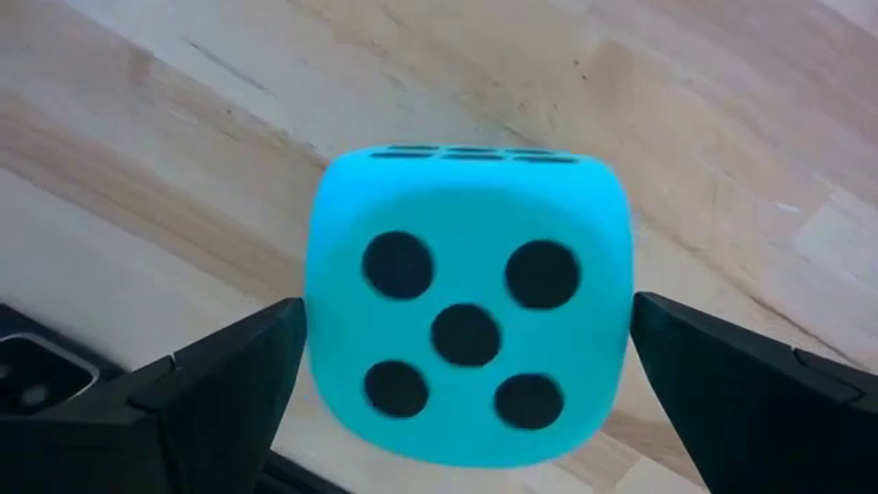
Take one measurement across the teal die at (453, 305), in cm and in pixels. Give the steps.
Physical size ≈ 7.7 cm
Edges: (304, 300), (629, 313)
Size in the image = √((629 - 304)² + (313 - 300)²) = 325 px
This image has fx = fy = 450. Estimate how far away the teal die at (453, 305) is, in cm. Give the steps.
Depth = focal length × physical size / size in the image = 450 × 7.7 / 325 = 10.7 cm
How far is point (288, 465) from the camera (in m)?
0.222
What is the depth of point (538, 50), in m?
0.162
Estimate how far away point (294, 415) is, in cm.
21.4
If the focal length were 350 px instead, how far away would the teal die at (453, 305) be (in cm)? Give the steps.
Depth = focal length × physical size / size in the image = 350 × 7.7 / 325 = 8.3 cm
